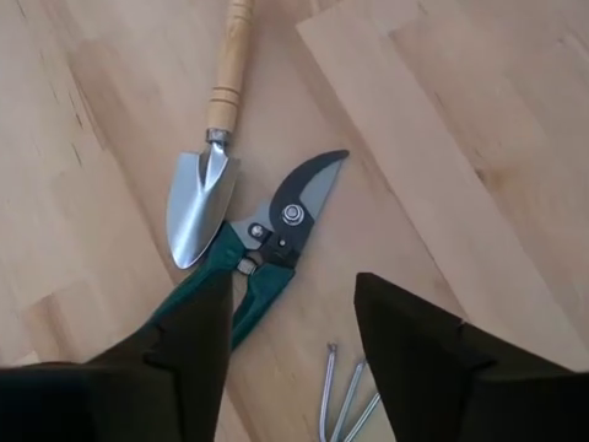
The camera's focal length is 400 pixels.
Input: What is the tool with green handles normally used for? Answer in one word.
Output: Pruning
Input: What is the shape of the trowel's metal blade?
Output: The blade is long and scooped, narrowing to a rounded point.
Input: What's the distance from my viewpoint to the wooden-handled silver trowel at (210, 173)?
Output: 230 millimetres.
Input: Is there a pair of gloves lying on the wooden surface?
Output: No, there aren't any gloves.
